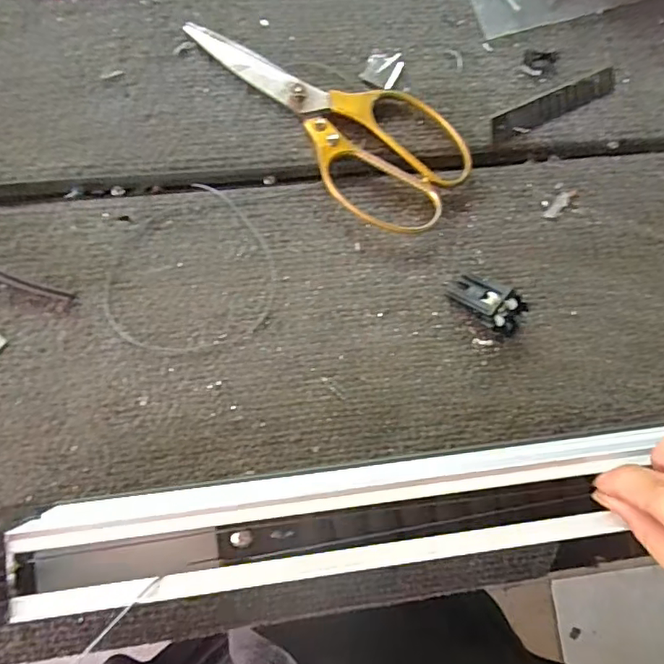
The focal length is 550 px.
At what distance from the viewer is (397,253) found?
34.5cm

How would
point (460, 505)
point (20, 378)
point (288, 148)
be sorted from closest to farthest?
point (460, 505) < point (20, 378) < point (288, 148)

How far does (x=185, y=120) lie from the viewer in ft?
1.12

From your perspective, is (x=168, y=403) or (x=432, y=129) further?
(x=432, y=129)

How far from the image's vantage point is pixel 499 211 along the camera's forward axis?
0.35 m

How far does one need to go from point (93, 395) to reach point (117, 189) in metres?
0.12

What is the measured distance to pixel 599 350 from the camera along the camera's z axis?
0.35m

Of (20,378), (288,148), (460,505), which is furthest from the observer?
(288,148)

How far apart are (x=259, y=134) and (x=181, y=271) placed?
99 millimetres

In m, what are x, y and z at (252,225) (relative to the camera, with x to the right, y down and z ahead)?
(-0.049, -0.065, 0.337)

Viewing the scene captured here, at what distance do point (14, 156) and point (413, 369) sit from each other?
0.881ft

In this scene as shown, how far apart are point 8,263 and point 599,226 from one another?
36.5cm

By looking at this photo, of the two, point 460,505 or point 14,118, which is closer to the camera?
point 460,505

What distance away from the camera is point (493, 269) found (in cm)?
34.9

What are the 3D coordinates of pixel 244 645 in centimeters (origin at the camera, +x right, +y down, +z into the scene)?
(-5.7, 20.2, 35.6)

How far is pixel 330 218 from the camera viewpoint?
344 millimetres

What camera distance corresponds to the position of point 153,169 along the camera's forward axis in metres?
0.34

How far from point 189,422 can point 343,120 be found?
20.8 cm

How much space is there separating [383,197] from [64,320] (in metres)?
0.20

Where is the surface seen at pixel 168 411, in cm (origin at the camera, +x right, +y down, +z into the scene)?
(-9.4, 4.6, 31.8)

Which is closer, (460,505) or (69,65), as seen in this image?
(460,505)

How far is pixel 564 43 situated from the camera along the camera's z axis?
0.38 meters

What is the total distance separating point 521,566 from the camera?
0.33 metres
